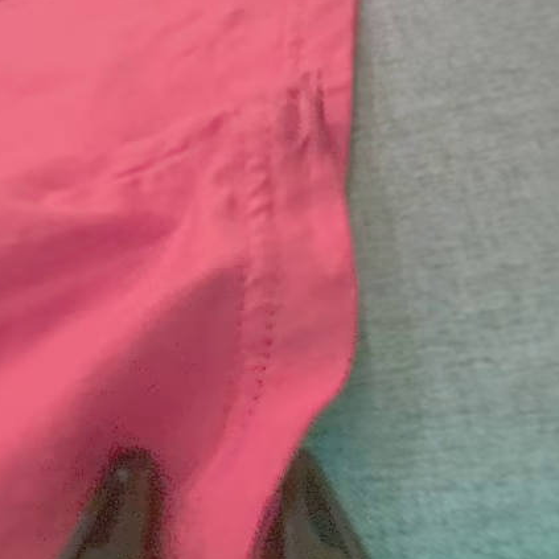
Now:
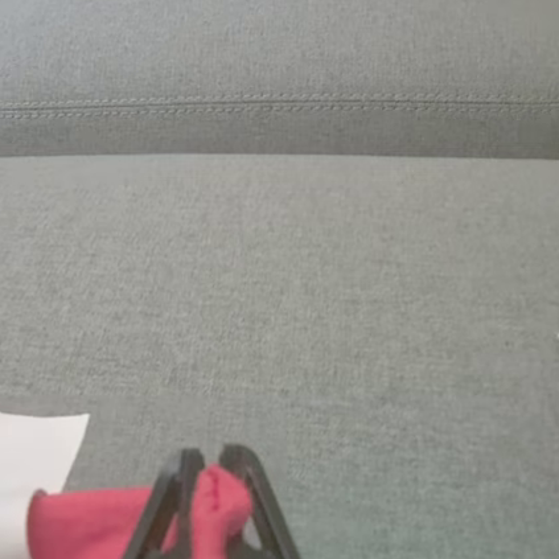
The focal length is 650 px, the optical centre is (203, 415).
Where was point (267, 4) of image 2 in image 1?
out of view
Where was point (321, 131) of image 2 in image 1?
out of view
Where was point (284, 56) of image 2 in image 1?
out of view
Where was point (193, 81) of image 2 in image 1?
out of view
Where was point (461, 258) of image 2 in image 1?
out of view
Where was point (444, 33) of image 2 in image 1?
out of view
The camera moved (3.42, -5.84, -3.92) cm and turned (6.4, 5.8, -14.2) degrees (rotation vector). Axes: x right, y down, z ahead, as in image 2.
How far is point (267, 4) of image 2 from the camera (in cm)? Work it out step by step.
In image 1: out of view, so can't triangulate
Depth by eye ≈ 46.3 cm
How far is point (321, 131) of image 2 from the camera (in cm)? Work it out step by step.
In image 1: out of view, so can't triangulate
Depth by eye ≈ 42.9 cm
